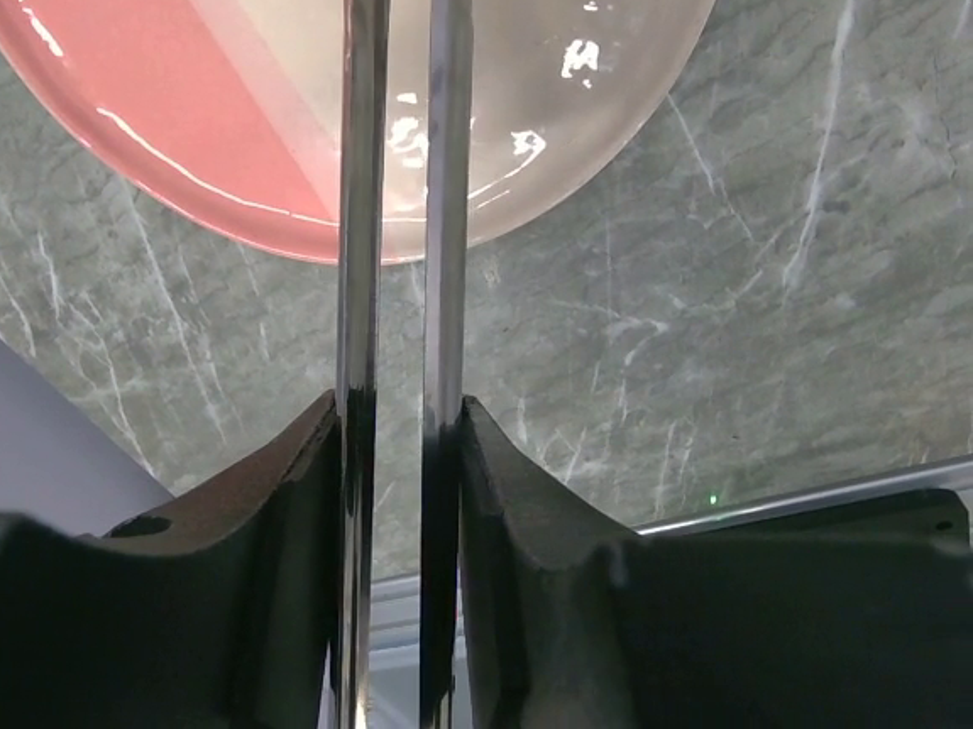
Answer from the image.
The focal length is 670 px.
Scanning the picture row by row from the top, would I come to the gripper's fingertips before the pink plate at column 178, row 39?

no

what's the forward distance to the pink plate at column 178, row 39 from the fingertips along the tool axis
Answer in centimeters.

10.7 centimetres

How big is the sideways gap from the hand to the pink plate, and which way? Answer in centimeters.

7.0 centimetres to the left

